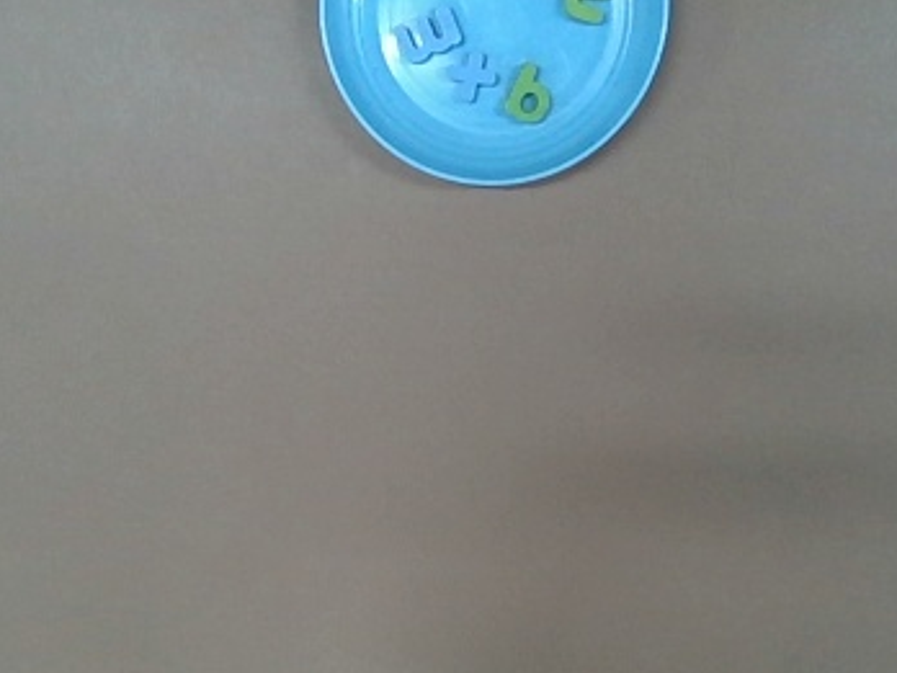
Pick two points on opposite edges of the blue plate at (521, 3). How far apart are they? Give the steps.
Real span ≈ 20.0 cm
Edge pixels: (320, 3), (668, 3)
Span in the image = 668 - 320 = 348 px
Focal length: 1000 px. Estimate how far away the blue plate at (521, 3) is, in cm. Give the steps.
Depth = focal length * real span / span in the image = 1000 * 20.0 / 348 = 57.5 cm
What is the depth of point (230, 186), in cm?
61.7
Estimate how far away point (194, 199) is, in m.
0.619
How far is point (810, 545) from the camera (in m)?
0.651
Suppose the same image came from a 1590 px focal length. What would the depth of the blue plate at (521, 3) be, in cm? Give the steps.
Depth = focal length * real span / span in the image = 1590 * 20.0 / 348 = 91.4 cm
